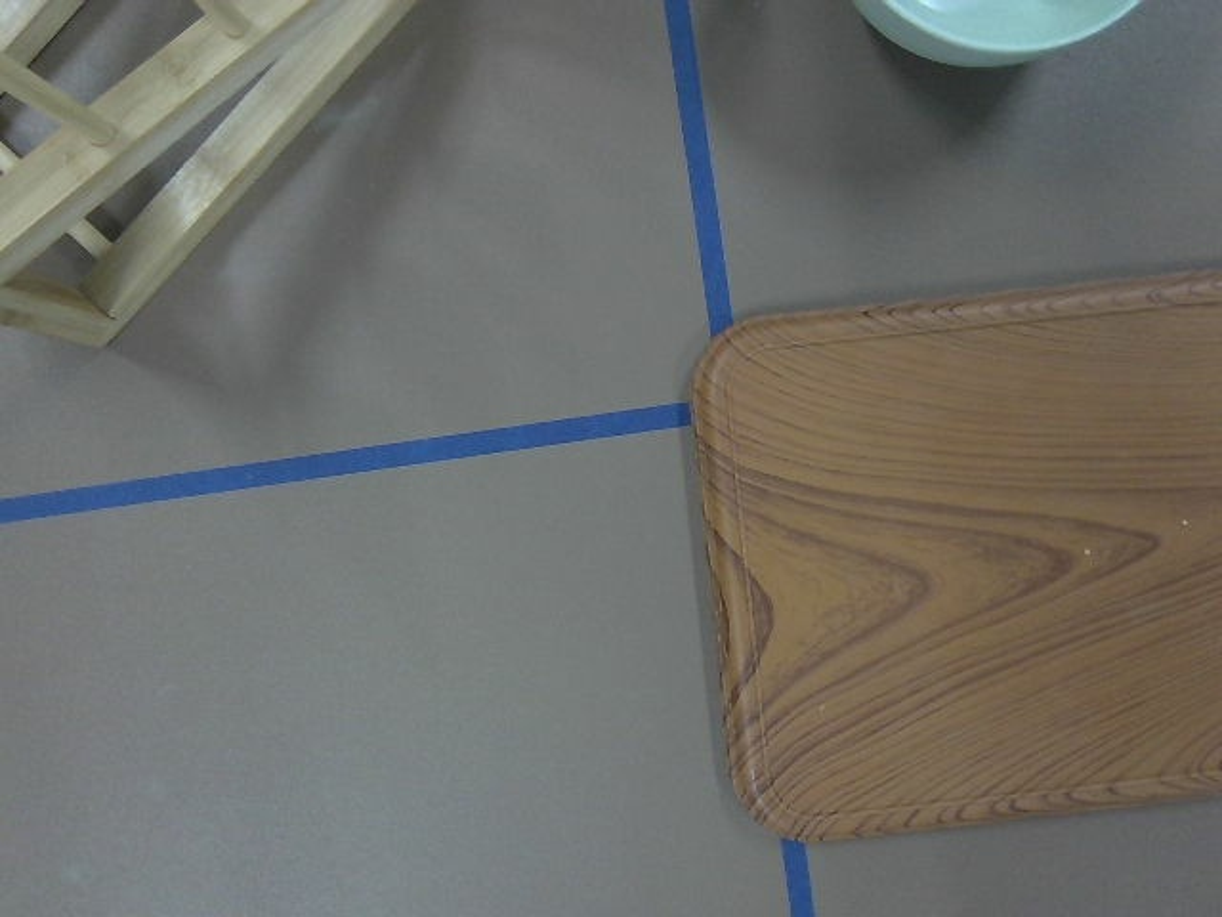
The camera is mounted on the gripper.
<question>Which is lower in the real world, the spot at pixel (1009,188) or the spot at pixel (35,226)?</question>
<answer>the spot at pixel (1009,188)</answer>
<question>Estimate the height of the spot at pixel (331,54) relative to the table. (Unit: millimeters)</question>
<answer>~20 mm</answer>
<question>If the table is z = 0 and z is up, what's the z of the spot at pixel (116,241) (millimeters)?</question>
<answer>~18 mm</answer>
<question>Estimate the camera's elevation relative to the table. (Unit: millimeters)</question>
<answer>~373 mm</answer>
